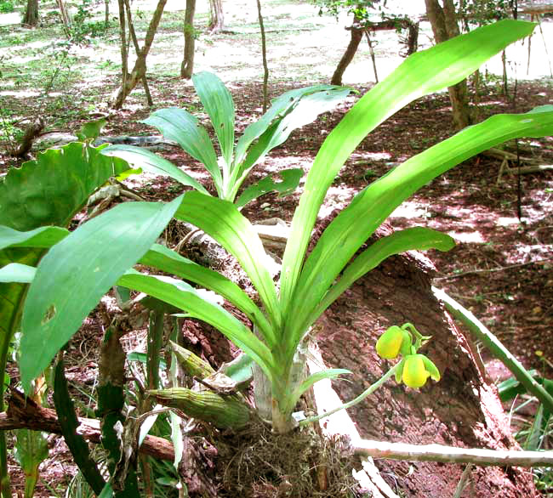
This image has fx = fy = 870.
The long strap-shaped leaf at [380, 109] lies at roughly 109.9 centimetres from the camera.
A string stretched from the plant growing on log at [223, 127] to the flower stem at [355, 399] would measure 56.1 centimetres.
Measured from the camera, the plant growing on log at [223, 127] is 145.4 centimetres away.
In camera coordinates, the flower stem has a depth of 109.9 centimetres.
Out of the point at [246, 366] and the point at [550, 351], the one further from the camera is the point at [550, 351].
